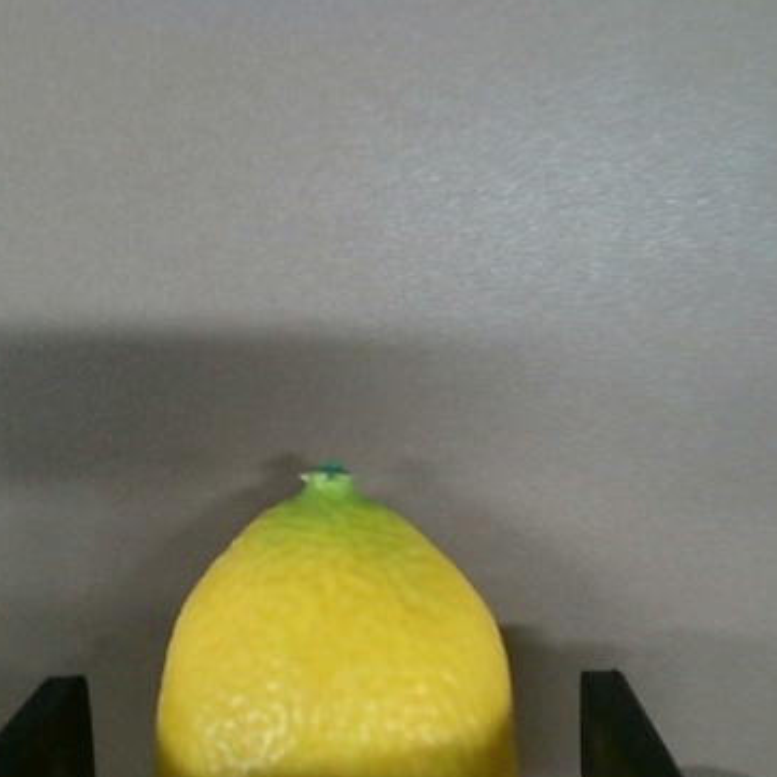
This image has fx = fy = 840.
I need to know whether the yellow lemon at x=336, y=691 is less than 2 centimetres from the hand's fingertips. No.
